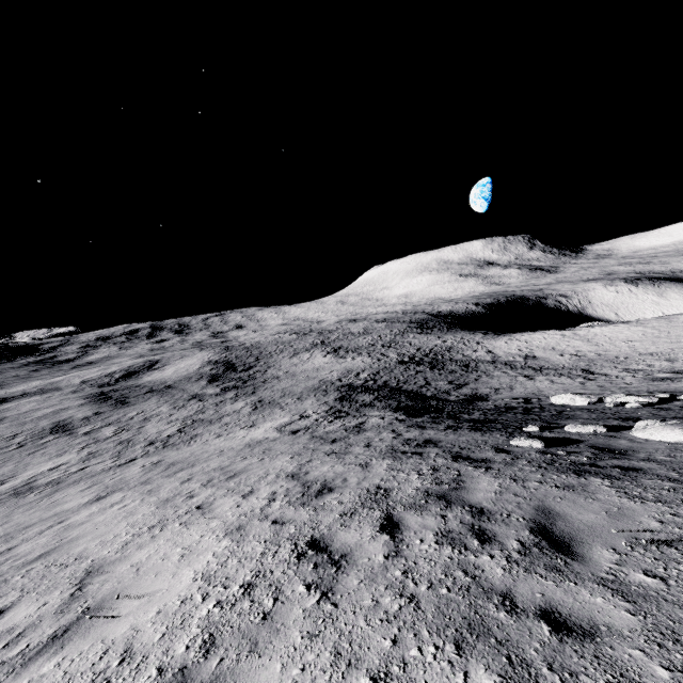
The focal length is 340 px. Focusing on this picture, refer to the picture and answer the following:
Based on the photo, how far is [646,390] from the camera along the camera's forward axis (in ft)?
56.7

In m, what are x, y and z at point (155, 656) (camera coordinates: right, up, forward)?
(-1.76, -2.98, 3.23)

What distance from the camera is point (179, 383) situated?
4844cm

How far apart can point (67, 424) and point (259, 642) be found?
38.3 meters

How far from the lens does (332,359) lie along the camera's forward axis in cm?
5353

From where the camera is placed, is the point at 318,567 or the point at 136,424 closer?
the point at 318,567

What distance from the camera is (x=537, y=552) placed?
3.67 meters

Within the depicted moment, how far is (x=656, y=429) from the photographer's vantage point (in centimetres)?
719

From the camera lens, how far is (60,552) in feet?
22.6

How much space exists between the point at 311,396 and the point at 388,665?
91.6 ft

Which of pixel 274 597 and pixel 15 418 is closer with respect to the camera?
pixel 274 597

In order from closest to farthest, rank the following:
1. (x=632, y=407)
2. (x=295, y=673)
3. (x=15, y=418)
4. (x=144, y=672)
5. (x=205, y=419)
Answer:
(x=295, y=673)
(x=144, y=672)
(x=632, y=407)
(x=205, y=419)
(x=15, y=418)

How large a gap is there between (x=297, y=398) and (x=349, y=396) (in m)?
4.81

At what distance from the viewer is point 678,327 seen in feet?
112

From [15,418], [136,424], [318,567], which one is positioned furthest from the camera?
[15,418]

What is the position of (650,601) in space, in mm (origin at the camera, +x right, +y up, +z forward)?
(2525, -2124, 2791)

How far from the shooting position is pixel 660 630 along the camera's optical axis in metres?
2.52

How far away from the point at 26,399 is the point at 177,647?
65302mm

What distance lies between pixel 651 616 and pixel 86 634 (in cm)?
558

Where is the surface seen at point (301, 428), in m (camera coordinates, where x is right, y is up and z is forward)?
(-2.10, -4.56, 17.89)

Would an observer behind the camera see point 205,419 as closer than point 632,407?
No

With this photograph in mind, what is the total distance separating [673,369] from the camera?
22.7 m

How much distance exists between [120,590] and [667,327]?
4779 cm
